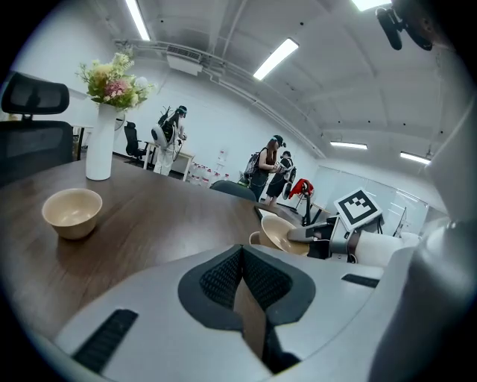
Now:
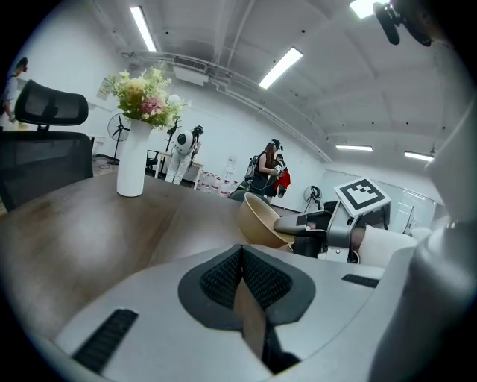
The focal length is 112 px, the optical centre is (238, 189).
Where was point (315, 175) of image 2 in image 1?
[308, 171]
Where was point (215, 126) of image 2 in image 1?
[207, 117]
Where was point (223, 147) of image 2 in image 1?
[214, 138]
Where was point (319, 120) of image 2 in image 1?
[314, 115]
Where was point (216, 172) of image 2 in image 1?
[207, 164]
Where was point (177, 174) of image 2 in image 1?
[163, 165]
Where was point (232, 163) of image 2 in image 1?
[224, 155]
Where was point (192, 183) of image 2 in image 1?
[181, 174]
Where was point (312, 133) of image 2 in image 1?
[307, 129]
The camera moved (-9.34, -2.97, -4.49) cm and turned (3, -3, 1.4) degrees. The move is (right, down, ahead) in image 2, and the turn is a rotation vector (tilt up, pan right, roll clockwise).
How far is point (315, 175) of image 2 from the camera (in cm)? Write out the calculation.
Same point in image 1: (308, 171)
Lens distortion: too large to triangulate
Depth by eye ≈ 417.6 cm
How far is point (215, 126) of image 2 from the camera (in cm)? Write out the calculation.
Same point in image 1: (207, 117)
Lens distortion: too large to triangulate
Depth by eye ≈ 280.3 cm
